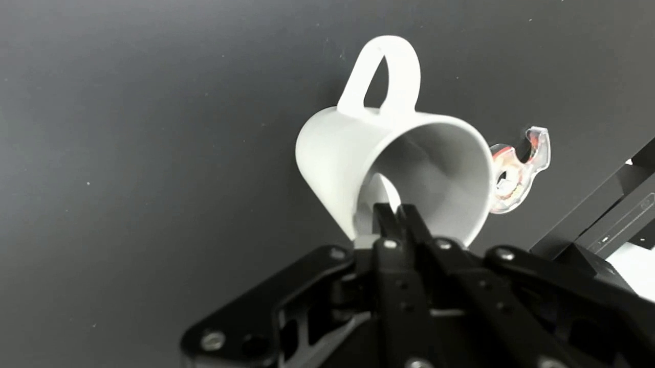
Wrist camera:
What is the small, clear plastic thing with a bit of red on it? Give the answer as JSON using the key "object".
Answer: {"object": "tape dispenser"}
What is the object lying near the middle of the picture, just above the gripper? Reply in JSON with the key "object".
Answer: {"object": "mug"}
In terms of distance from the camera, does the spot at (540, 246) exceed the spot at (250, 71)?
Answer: yes
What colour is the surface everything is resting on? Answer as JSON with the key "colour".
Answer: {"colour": "dark grey"}
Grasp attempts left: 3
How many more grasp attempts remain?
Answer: 3 grasp attempts
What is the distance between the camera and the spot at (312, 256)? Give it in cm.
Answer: 12.0cm
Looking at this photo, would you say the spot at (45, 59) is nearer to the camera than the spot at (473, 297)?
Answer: no
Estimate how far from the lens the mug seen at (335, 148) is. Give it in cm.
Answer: 20.9cm
